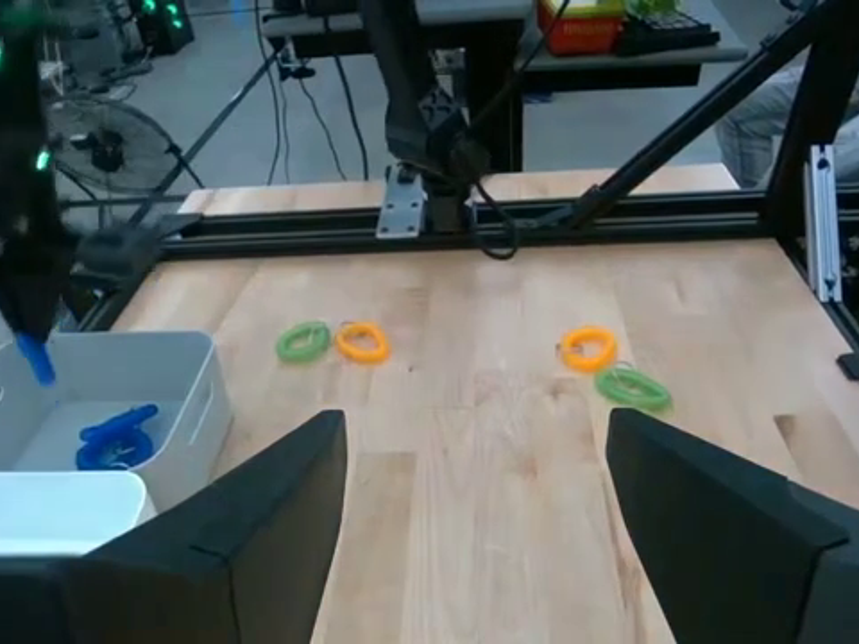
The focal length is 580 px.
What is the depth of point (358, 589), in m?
0.380
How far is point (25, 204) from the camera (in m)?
0.328
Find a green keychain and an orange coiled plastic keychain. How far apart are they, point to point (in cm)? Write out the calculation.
Green keychain: pixel (303, 342), depth ≈ 56.8 cm
Orange coiled plastic keychain: pixel (360, 330), depth ≈ 57.2 cm
Difference in the image plane ≈ 5.7 cm
Depth difference = 57.2 − 56.8 = 0.4 cm
Straight-line distance = √(difference in the image plane² + depth difference²) = √(5.7² + 0.4²) = 5.7 cm
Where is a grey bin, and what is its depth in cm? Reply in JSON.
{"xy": [9, 423], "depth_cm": 48.2}
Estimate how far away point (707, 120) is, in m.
0.557
